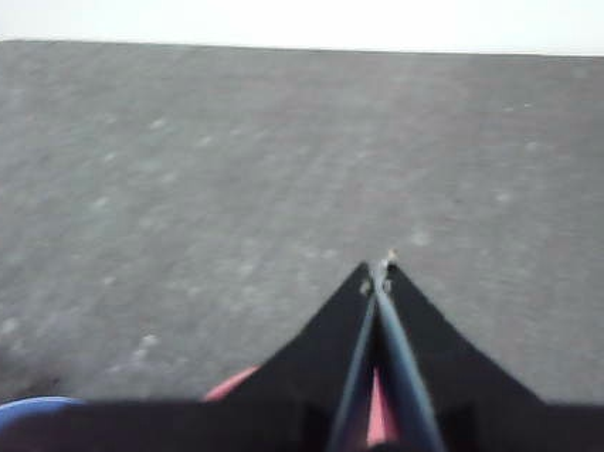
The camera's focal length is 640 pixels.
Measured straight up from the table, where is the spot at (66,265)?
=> 0.0 cm
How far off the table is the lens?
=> 36.7 cm
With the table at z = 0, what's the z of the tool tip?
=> 26.9 cm
